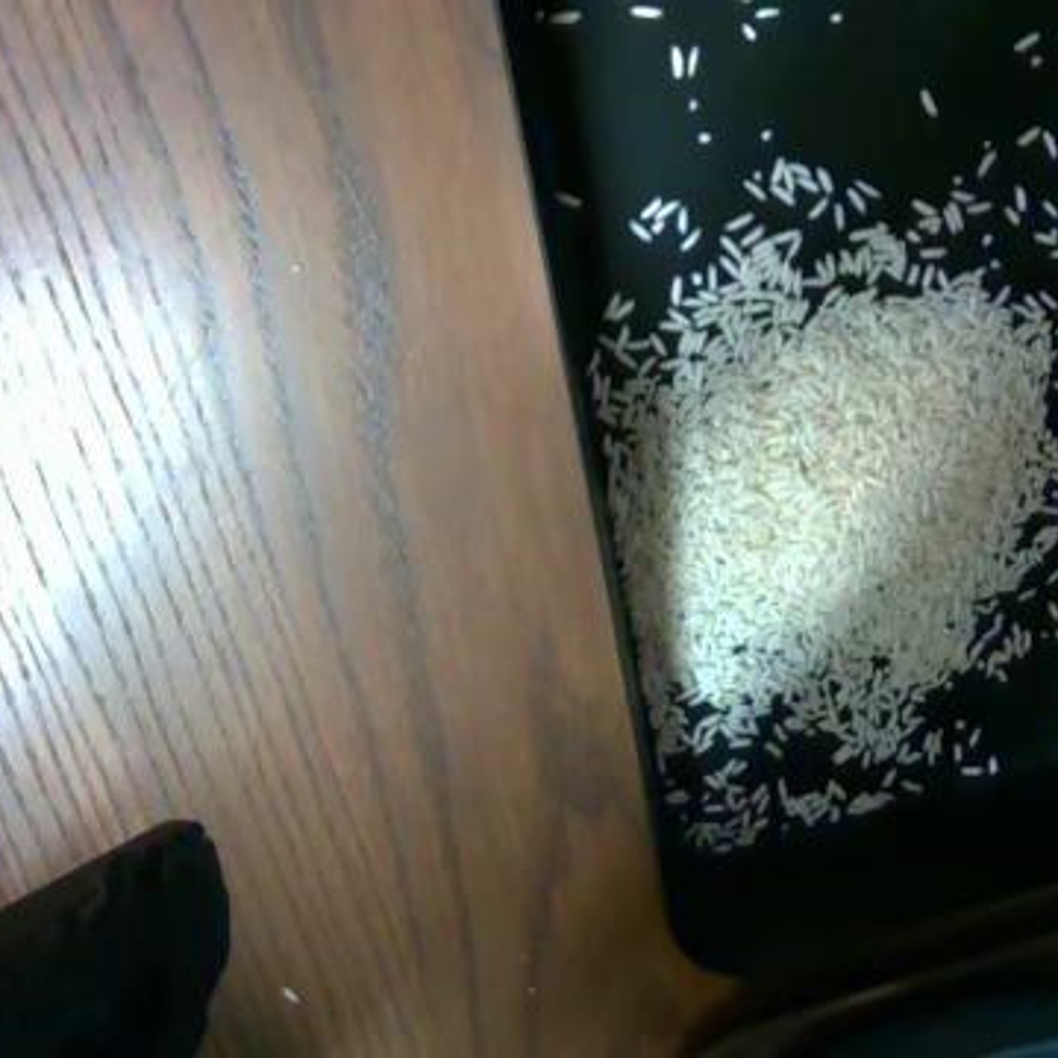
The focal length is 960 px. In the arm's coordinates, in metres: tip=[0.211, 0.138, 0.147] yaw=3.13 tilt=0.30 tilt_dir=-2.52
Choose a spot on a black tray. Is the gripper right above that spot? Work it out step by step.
Black tray: pixel (783, 900)
Going straight down, the gripper lands at: (515, 495)
Error right in the image ≈ 0.073 m
Error up in the image ≈ -0.124 m
Image right, in the arm's axes = (cos(yaw), sin(yaw)) = (cos(3.13), sin(3.13)) = (-1.000, 0.012)
Image up, in the arm's axes = (-sin(yaw), cos(yaw)) = (-0.012, -1.000)
Move = error right * image right + error up * image up = 0.073 * (-1.000, 0.012) + (-0.124) * (-0.012, -1.000) = (-0.072, 0.125) m
New position = tip + move = (0.211, 0.138) + (-0.072, 0.125) = (0.139, 0.263) m
Length of the move = sqrt((-0.072)^2 + 0.125^2) = 0.144 m
Lined up (within 0.02 m)? 0.144 >= 0.02, so no
